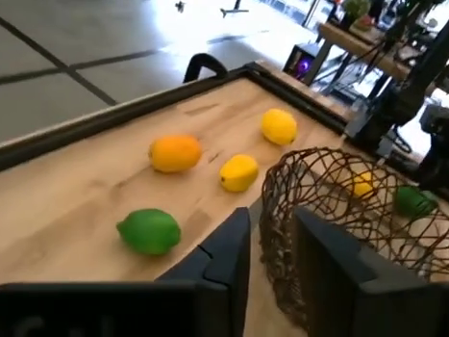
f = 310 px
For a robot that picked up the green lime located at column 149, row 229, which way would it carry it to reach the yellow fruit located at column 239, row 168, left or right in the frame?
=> right
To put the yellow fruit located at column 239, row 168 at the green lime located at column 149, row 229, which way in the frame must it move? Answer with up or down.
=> down
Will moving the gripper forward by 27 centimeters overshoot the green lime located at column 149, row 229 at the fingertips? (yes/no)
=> Yes
